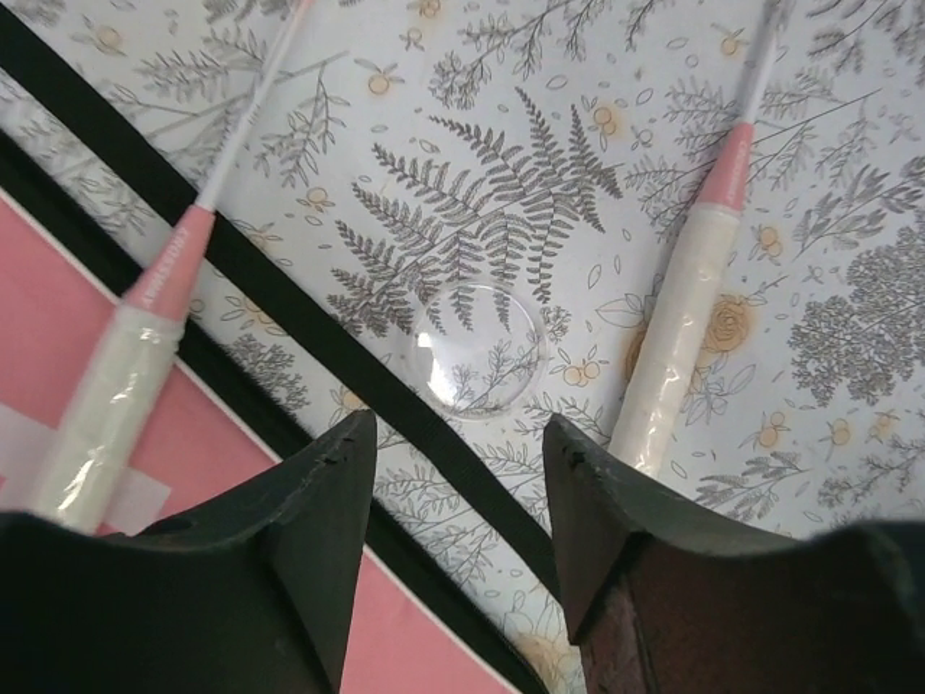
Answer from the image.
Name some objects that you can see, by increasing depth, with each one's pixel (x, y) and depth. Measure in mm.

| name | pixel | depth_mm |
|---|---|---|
| white and pink screwdriver | [100, 427] | 203 |
| white and pink screwdriver | [658, 386] | 263 |
| clear round disc | [477, 350] | 264 |

